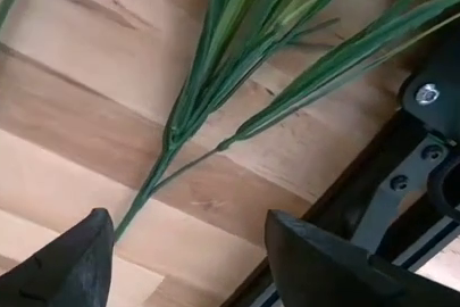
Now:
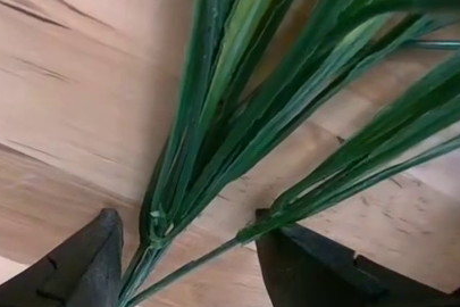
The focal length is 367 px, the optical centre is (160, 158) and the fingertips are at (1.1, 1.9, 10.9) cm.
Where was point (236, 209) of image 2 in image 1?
[216, 130]
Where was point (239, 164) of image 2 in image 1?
[217, 99]
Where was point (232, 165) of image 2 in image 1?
[214, 100]
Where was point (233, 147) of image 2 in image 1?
[215, 90]
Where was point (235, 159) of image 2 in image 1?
[215, 97]
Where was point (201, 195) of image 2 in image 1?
[199, 117]
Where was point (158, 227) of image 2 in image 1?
[174, 136]
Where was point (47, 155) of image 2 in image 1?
[118, 97]
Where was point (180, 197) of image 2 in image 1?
[187, 118]
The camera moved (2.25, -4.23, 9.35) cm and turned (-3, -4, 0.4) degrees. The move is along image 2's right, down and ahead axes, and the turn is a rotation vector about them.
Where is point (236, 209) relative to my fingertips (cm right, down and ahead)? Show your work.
In image 1: (216, 130)
Lens distortion: small
Without the rotation = (216, 130) rotated by (3, 4, -0.4) degrees = (243, 110)
Parallax in y = 110 − 209 = -99 px
Pixels from centre = 110 − 158 = -48 px
Depth = (focal length × move down − pixels from centre × move ahead) / parallax = (367 × (-4.23) − (-48) × 9.35) / (-99) = (-1552.41 − (-448.8)) / (-99) = -1103.61 / (-99) = 11.1 cm
Right of the camera = (x − centre x) × depth / focal length = (236 − 160) × 11.1 / 367 = 2.3 cm
Down from the camera = (y − centre y) × depth / focal length = (209 − 158) × 11.1 / 367 = 1.5 cm
From the fingertips = (right, down, depth) − fingertips = (2.3, 1.5, 11.1) − (1.1, 1.9, 10.9) = (1.2, -0.4, 0.2) cm
If I closed now, would that point be between the fingertips? yes
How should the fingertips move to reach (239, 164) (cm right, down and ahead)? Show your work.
In image 1: (217, 99)
Lens distortion: small
Without the rotation = (217, 99) rotated by (3, 4, -0.4) degrees = (244, 78)
Parallax in y = 78 − 164 = -86 px
Pixels from centre = 78 − 158 = -80 px
Depth = (focal length × move down − pixels from centre × move ahead) / parallax = (367 × (-4.23) − (-80) × 9.35) / (-86) = (-1552.41 − (-748)) / (-86) = -804.41 / (-86) = 9.4 cm
Right of the camera = (x − centre x) × depth / focal length = (239 − 160) × 9.4 / 367 = 2.0 cm
Down from the camera = (y − centre y) × depth / focal length = (164 − 158) × 9.4 / 367 = 0.2 cm
From the fingertips = (right, down, depth) − fingertips = (2.0, 0.2, 9.4) − (1.1, 1.9, 10.9) = (0.9, -1.7, -1.5) cm
If I closed now, would that point be between the fingertips? no
